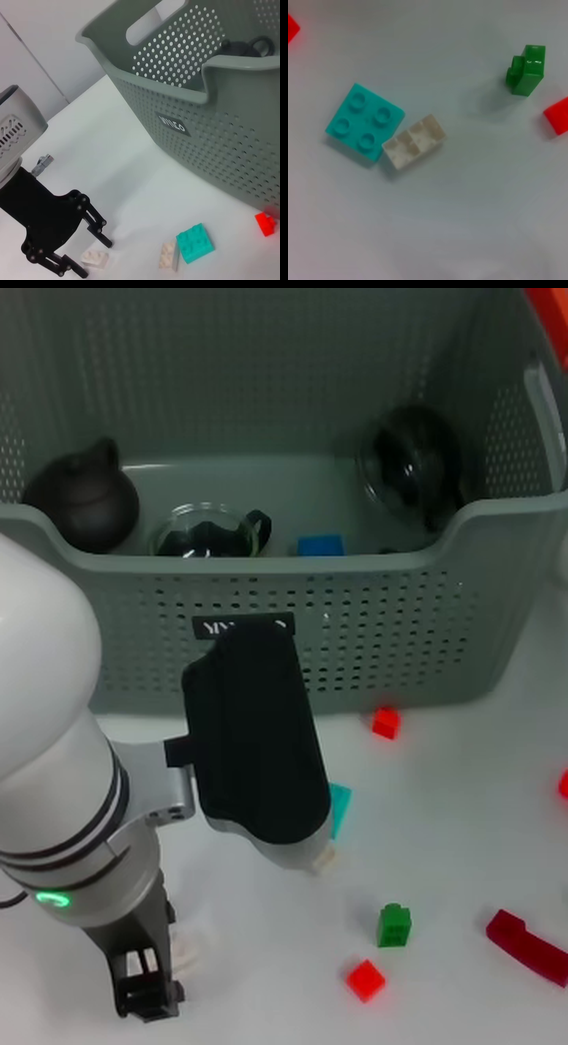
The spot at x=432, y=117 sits 182mm from the camera.
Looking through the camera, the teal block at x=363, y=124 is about 187mm away.
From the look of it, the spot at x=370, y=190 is 191mm from the camera.
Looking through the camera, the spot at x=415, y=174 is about 191mm away.
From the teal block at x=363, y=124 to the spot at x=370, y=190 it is 35mm.
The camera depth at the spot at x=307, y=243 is 188mm.
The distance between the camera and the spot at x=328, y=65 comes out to 201mm.
